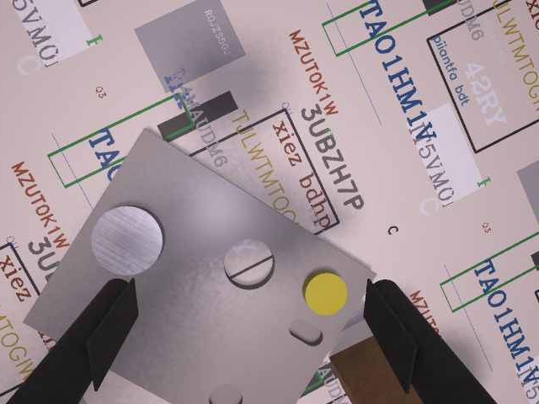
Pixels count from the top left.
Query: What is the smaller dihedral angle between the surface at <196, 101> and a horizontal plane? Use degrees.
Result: 0
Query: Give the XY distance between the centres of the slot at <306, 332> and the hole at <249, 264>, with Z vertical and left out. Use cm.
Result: 5.7
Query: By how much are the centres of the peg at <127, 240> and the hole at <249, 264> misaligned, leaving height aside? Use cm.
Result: 7.3
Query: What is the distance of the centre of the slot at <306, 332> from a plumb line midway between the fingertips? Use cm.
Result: 6.4
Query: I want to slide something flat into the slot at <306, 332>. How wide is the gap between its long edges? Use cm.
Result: 1.2
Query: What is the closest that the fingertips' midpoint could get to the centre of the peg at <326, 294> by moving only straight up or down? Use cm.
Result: 5.6
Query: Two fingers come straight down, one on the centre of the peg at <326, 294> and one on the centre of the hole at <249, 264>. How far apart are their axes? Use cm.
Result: 4.9
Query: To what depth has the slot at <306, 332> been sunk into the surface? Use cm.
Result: 0.5
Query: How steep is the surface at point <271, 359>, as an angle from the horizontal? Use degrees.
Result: 0
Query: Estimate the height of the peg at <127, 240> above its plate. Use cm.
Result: 1.0
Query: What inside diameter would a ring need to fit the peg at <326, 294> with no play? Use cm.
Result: 2.6
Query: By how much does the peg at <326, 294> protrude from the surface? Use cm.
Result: 0.8
